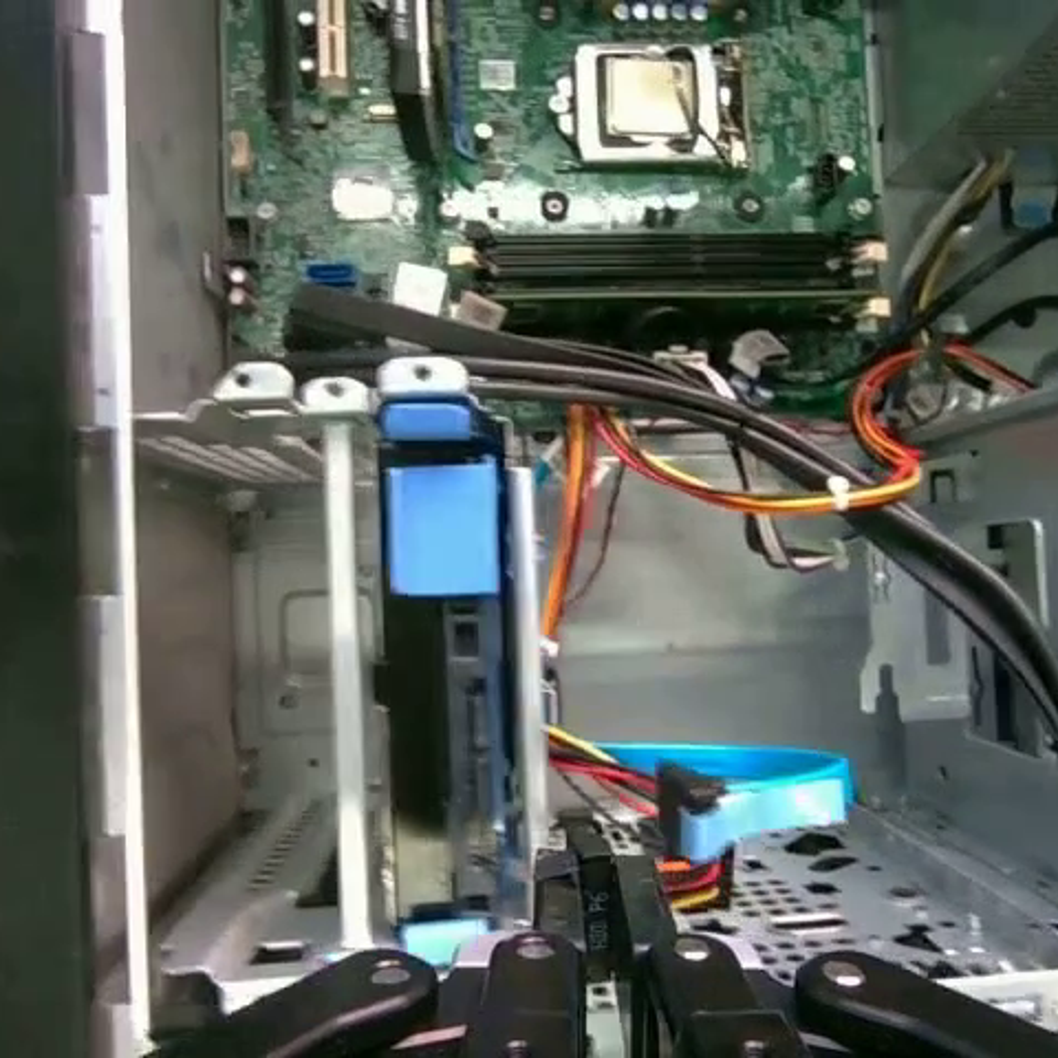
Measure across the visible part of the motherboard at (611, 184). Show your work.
Actual size ≈ 24.2 cm
Edges: (228, 184), (871, 184)
Apparent size = 871 − 228 = 643 px
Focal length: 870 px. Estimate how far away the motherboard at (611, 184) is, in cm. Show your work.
Depth = focal length × actual size / apparent size = 870 × 24.2 / 643 = 32.7 cm
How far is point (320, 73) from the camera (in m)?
0.303
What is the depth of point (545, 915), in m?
0.134
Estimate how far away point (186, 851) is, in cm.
23.9
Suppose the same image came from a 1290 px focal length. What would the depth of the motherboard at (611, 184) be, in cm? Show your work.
Depth = focal length × actual size / apparent size = 1290 × 24.2 / 643 = 48.6 cm
